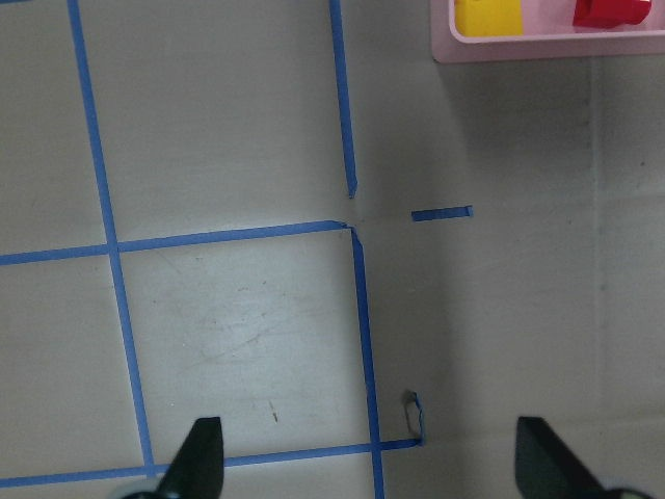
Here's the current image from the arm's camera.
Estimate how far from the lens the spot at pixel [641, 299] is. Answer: ~49.0 cm.
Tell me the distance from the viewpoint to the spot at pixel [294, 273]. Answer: ~48.1 cm.
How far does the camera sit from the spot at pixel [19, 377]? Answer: ~49.1 cm.
